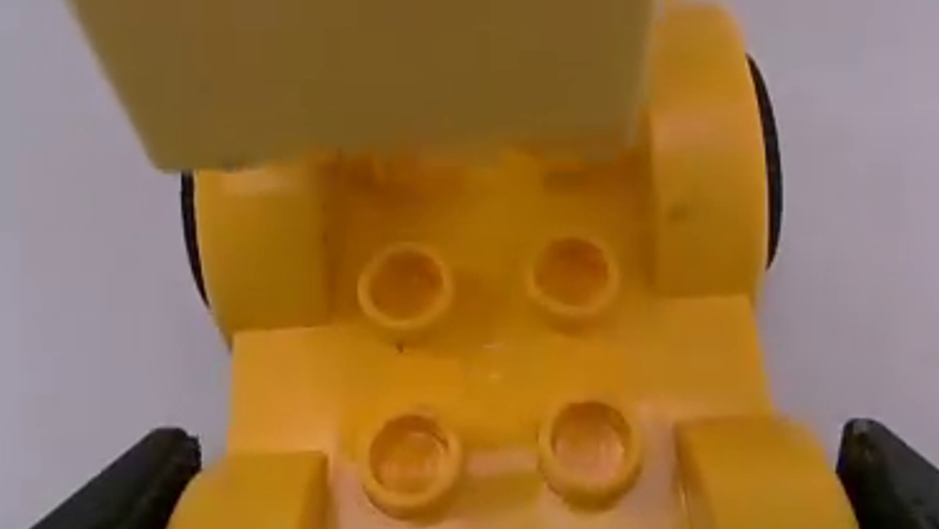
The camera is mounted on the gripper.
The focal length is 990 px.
How far does the TCP still need to travel forward to reach the level of the black wheel @ (764, 99), in m? Return JSON. Answer: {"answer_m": 0.024}
In order to align with the black wheel @ (764, 99), should the arm translate left or right? Return JSON. Answer: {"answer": "right"}
Using the camera on the wrist, should the hand be nudged up or down to point right at the black wheel @ (764, 99)? Return JSON. Answer: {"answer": "up"}
